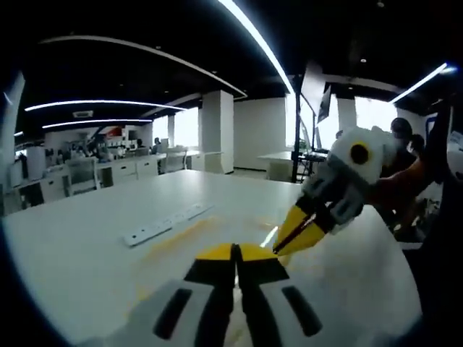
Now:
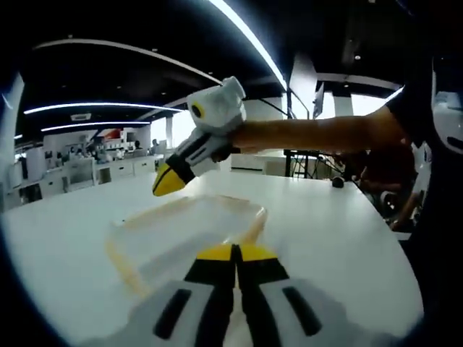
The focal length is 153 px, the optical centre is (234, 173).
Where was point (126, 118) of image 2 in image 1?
[129, 116]
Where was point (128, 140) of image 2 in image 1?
[130, 138]
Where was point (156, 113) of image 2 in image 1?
[158, 111]
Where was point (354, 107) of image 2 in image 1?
[357, 110]
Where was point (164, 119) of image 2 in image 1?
[166, 117]
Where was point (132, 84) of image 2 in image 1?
[135, 82]
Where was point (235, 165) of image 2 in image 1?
[237, 165]
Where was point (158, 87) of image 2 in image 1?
[161, 85]
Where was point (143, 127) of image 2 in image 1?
[145, 125]
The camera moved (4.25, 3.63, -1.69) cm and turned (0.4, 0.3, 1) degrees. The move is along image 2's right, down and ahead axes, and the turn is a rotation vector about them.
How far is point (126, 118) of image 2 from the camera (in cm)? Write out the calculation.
Match in image 1: (129, 116)
Lens distortion: too large to triangulate
Depth ≈ 504.2 cm
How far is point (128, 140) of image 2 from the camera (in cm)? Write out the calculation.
Match in image 1: (130, 138)
Lens distortion: too large to triangulate
Depth ≈ 416.5 cm
